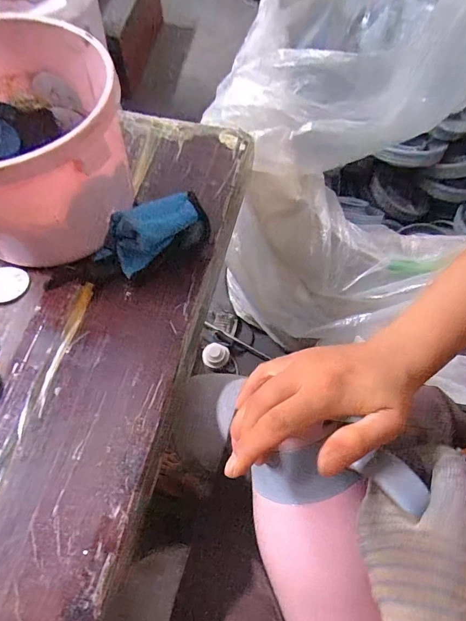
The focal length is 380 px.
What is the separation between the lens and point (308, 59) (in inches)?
24.14

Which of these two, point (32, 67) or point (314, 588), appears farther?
point (32, 67)

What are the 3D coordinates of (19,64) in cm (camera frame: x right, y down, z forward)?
(-23.3, -24.8, 50.5)

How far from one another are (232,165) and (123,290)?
0.785ft

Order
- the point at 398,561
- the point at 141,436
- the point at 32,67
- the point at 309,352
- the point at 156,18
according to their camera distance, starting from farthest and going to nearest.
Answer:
the point at 156,18 > the point at 32,67 > the point at 141,436 > the point at 309,352 > the point at 398,561

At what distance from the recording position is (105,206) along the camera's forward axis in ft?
1.49

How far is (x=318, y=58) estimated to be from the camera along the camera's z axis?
0.61 metres

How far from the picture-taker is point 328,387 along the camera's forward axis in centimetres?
22.4

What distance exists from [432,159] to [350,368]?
66.2cm

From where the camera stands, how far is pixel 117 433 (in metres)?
0.35

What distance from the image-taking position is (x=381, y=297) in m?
0.64

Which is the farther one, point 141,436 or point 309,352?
point 141,436

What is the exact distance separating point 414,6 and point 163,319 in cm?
77.8

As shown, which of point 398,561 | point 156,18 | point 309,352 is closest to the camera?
point 398,561

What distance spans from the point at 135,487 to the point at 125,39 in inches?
84.68

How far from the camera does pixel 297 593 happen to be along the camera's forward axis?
30.0 centimetres

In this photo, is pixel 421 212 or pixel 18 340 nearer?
pixel 18 340

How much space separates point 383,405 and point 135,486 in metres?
0.23

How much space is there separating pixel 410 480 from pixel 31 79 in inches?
22.67

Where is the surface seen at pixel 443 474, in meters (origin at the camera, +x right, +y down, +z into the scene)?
(0.127, 0.101, 0.205)

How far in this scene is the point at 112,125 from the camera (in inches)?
16.37

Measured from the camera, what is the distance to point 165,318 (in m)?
0.43

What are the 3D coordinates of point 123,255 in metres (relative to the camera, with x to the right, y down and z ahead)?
(-0.119, -0.048, 0.447)
